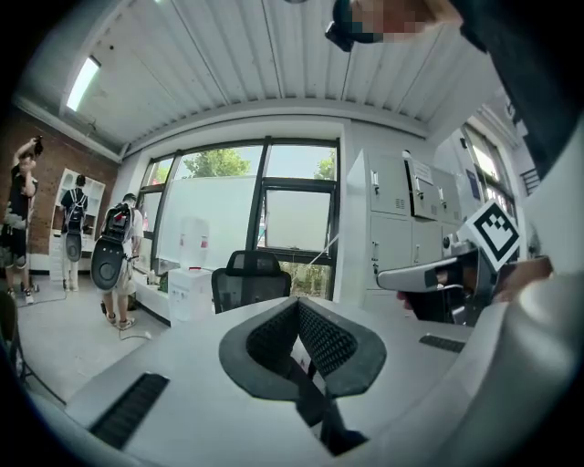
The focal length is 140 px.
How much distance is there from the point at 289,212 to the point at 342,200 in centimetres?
61.7

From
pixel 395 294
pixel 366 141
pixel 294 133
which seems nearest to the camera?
pixel 395 294

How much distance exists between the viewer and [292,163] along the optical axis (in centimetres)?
160.0

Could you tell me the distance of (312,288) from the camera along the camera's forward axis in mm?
1458

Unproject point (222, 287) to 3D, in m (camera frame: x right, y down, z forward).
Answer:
(-0.437, 0.337, 0.753)

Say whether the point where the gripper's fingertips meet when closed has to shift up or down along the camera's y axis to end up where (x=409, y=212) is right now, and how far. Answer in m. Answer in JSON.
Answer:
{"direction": "up", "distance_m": 0.181}

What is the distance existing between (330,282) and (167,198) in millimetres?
2624

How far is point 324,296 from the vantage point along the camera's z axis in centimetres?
143.3

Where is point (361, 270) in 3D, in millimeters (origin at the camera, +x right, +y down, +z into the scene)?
(383, 214, 717)

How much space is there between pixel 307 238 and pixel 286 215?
36.3cm

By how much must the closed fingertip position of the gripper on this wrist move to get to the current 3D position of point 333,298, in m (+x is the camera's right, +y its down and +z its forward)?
(0.389, 0.610, 1.165)

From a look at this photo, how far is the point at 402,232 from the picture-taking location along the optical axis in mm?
689

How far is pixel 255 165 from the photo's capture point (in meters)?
1.652

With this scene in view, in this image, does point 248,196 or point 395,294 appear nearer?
point 395,294

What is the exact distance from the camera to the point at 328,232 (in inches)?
61.10

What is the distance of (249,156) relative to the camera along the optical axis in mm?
1677

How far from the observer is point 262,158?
5.090 ft

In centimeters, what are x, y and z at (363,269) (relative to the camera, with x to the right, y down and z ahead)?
(38.3, 20.3, 69.7)

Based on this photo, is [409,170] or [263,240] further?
[263,240]

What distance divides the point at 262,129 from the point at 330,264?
5.924ft

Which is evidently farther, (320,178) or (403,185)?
(320,178)

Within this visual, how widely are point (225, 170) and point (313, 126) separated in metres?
1.271

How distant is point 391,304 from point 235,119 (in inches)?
93.98

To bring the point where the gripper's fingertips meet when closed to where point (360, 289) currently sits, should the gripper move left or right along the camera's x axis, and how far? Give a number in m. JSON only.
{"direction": "right", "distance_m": 0.365}

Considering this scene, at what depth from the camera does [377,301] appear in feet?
2.160

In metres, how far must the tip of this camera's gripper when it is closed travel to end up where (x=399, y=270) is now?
0.129

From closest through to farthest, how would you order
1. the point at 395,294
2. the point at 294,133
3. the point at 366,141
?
the point at 395,294, the point at 366,141, the point at 294,133
